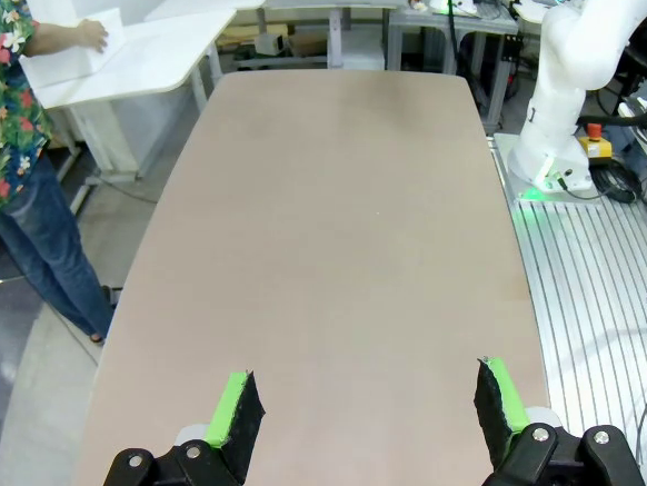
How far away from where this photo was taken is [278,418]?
0.44 meters

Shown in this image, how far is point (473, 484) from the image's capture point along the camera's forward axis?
0.38 meters

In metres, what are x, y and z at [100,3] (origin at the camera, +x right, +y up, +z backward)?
(-1.086, 1.163, -1.500)

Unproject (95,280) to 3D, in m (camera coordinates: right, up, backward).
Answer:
(-0.789, -0.125, -1.237)

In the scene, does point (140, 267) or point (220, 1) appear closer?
point (140, 267)

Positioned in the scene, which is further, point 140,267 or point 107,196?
point 107,196

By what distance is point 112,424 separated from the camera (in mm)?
439

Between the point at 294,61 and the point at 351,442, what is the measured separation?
2.49 metres

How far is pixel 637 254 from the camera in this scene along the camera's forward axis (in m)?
0.72

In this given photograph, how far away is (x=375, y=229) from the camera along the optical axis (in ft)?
2.02

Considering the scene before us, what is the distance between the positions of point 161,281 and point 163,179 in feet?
5.59

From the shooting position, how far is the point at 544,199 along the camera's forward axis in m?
0.82

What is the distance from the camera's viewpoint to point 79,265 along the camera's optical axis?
1129mm

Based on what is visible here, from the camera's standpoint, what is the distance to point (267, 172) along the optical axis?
2.335ft

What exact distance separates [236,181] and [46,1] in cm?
153.4

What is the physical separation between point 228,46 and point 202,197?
8.747ft

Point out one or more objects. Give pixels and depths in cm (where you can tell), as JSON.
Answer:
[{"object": "arm bases", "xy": [568, 81], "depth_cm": 65.4}, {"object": "basket", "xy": [72, 53]}]

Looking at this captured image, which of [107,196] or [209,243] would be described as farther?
[107,196]
